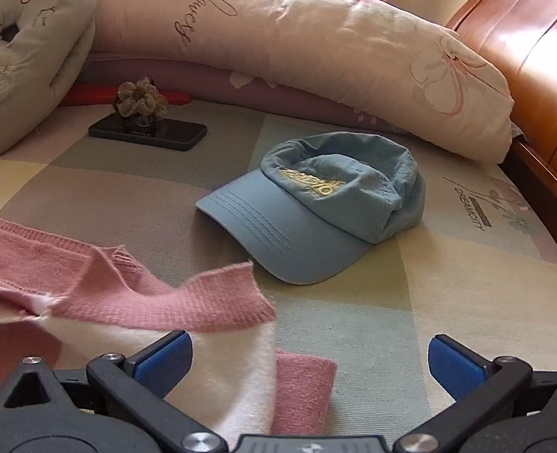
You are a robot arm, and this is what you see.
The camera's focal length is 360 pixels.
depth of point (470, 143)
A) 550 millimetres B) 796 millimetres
A
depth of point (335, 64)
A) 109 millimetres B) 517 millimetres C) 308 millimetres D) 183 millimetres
B
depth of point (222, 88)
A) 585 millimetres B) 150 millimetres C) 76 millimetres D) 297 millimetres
A
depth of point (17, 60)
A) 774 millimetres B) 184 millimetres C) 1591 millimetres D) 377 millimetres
D
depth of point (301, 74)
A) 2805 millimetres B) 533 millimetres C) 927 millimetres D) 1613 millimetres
B
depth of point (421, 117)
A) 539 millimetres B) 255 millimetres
A
